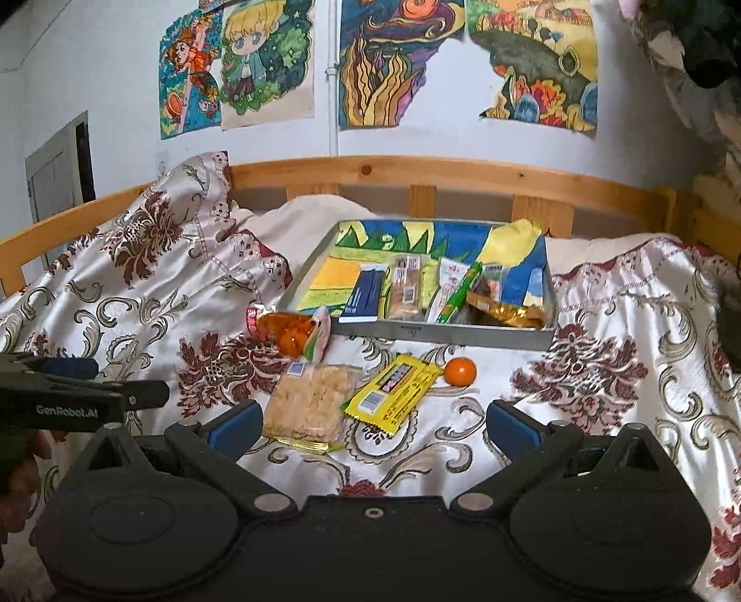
Q1. What's the straight distance from the dark blue bar at [364, 296] over to the pale cracker pack at [307, 403]?
A1. 169 millimetres

Q2. Which one is less deep in the scene, the yellow packet or the dark blue bar?
A2. the yellow packet

Q3. Between the small orange fruit and the orange candy bag, which is further from where the shot was taken?
A3. the orange candy bag

Q4. How far does the grey tray at [444, 331] sit from the yellow packet at [394, 394]?
A4. 103 millimetres

Q5. distance camera the pale cracker pack
A5. 313 millimetres

Q6. Distance from camera: which is greater, the grey tray or the wooden bed rail?
A6. the wooden bed rail

Q7. Not the length, the width: how wide is the small orange fruit?
A7. 34 millimetres

